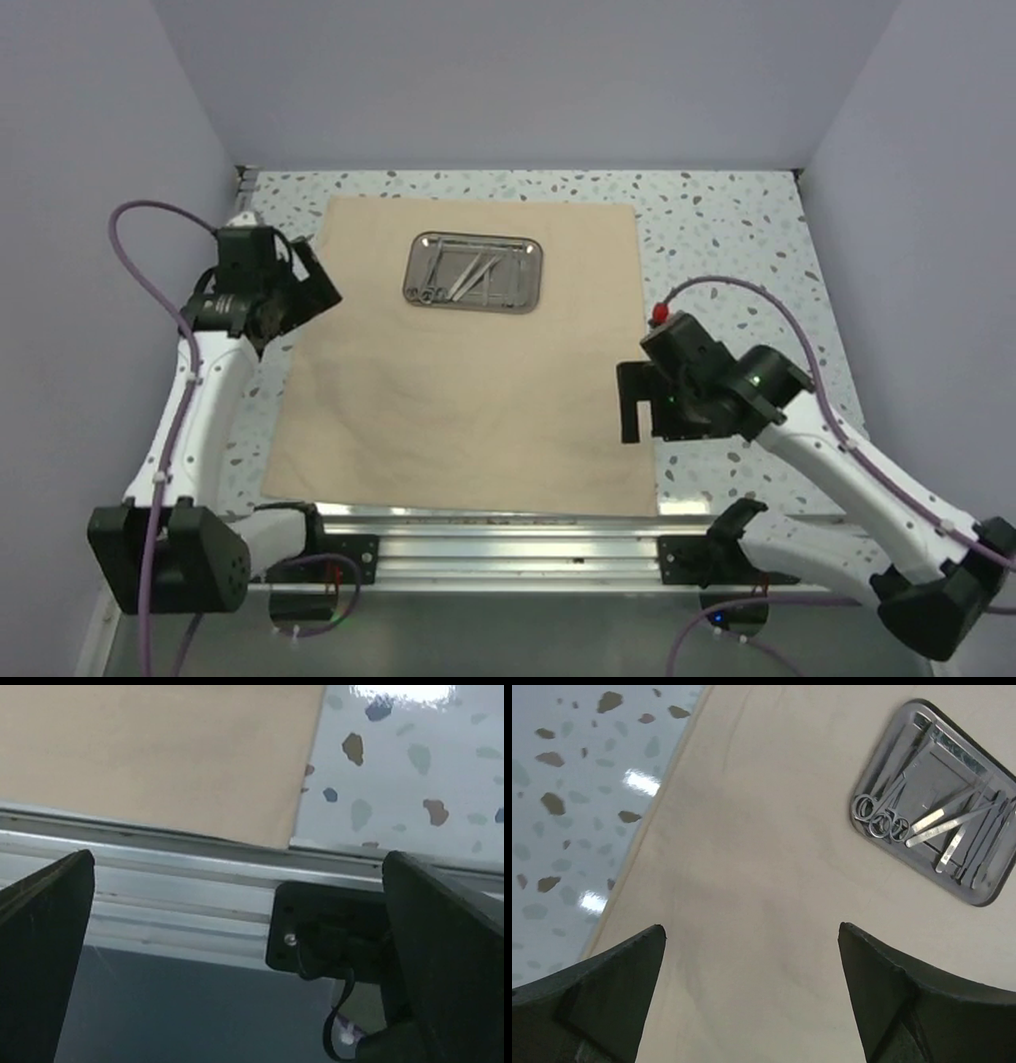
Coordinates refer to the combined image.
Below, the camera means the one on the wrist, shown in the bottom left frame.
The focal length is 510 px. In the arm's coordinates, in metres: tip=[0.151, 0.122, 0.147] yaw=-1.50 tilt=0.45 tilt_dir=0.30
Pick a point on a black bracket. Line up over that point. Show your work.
Black bracket: at (329, 937)
Where the gripper would land: (267, 728)
Gap right in the picture ≈ 0.044 m
Gap up in the picture ≈ -0.139 m
Picture right, in the arm's axes = (cos(yaw), sin(yaw)) = (cos(-1.50), sin(-1.50)) = (0.071, -0.997)
Picture up, in the arm's axes = (-sin(yaw), cos(yaw)) = (0.997, 0.071)
Move = gap right × picture right + gap up × picture up = 0.044 × (0.071, -0.997) + (-0.139) × (0.997, 0.071) = (-0.135, -0.054) m
Goal = tip + move = (0.151, 0.122) + (-0.135, -0.054) = (0.016, 0.068) m
Distance to move = √((-0.135)² + (-0.054)²) = 0.145 m
Lined up already (within 0.02 m)? 0.145 ≥ 0.02, so no
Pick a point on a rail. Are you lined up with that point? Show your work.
Rail: at (158, 885)
Where the gripper would land: (267, 728)
Gap right in the picture ≈ -0.069 m
Gap up in the picture ≈ -0.113 m
Picture right, in the arm's axes = (cos(yaw), sin(yaw)) = (cos(-1.50), sin(-1.50)) = (0.071, -0.997)
Picture up, in the arm's axes = (-sin(yaw), cos(yaw)) = (0.997, 0.071)
Move = gap right × picture right + gap up × picture up = -0.069 × (0.071, -0.997) + (-0.113) × (0.997, 0.071) = (-0.118, 0.061) m
Goal = tip + move = (0.151, 0.122) + (-0.118, 0.061) = (0.033, 0.183) m
Distance to move = √((-0.118)² + 0.061²) = 0.133 m
Lined up (within 0.02 m)? 0.133 ≥ 0.02, so no
